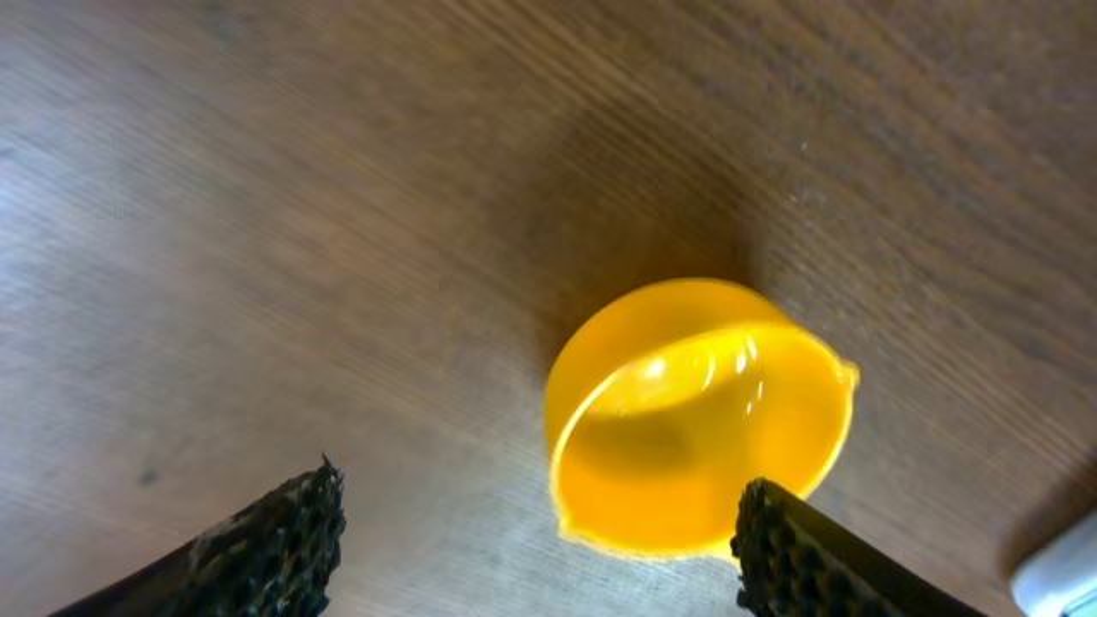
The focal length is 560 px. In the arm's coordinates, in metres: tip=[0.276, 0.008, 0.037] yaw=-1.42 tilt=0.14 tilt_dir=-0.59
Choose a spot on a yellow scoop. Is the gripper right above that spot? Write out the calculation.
Yellow scoop: pixel (698, 393)
Going straight down, the gripper lands at: (528, 377)
Offset right in the image ≈ 0.043 m
Offset up in the image ≈ -0.003 m
Image right, in the arm's axes = (cos(yaw), sin(yaw)) = (cos(-1.42), sin(-1.42)) = (0.150, -0.989)
Image up, in the arm's axes = (-sin(yaw), cos(yaw)) = (0.989, 0.150)
Move = offset right · image right + offset up · image up = 0.043 · (0.150, -0.989) + (-0.003) · (0.989, 0.150) = (0.003, -0.043) m
Target = tip + move = (0.276, 0.008) + (0.003, -0.043) = (0.279, -0.035) m
Length of the move = √(0.003² + (-0.043)²) = 0.043 m
Lined up (within 0.02 m)? 0.043 ≥ 0.02, so no
